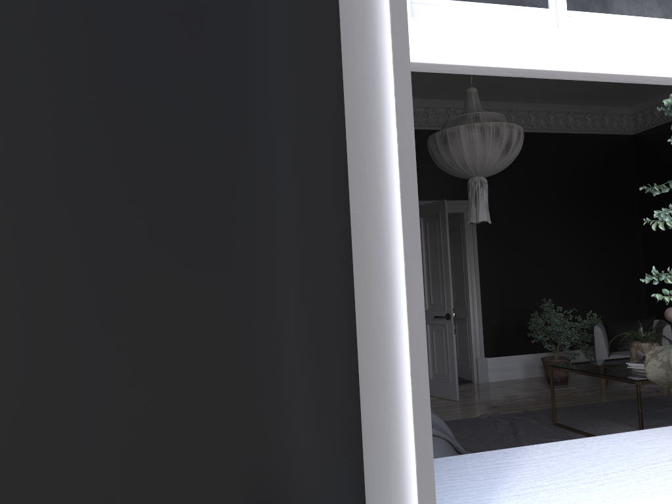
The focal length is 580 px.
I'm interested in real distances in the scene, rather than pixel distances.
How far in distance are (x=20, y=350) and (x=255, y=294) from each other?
1.37ft

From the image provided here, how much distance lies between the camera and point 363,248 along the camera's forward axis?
111cm

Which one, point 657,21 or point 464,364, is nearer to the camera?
point 657,21

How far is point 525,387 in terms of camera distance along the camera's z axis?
294 inches

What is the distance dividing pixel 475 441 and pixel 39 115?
4.67 m

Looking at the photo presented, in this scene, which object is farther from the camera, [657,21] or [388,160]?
[657,21]

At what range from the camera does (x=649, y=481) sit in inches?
49.5

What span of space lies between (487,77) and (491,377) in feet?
13.0

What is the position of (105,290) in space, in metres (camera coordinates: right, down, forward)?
(-0.41, 0.05, 1.05)

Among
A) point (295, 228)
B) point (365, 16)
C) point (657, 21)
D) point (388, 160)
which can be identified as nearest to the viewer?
point (388, 160)

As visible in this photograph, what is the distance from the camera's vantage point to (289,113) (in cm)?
116

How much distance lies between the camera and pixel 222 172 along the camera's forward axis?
1.12 m

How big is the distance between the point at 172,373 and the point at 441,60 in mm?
854

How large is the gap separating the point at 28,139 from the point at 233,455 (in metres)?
0.68

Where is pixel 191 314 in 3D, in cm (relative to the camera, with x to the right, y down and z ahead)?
(-27, 9, 109)

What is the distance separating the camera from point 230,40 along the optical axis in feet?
3.72

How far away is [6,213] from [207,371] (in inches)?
17.6

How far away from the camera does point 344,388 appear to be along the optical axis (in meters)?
1.15

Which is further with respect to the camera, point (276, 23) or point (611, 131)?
point (611, 131)

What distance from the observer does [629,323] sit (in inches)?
276

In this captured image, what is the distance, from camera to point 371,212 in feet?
3.46

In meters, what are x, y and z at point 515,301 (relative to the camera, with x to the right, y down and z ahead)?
(2.54, 0.54, 8.24)

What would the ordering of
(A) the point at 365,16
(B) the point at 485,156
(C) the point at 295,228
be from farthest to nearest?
(B) the point at 485,156 > (C) the point at 295,228 > (A) the point at 365,16
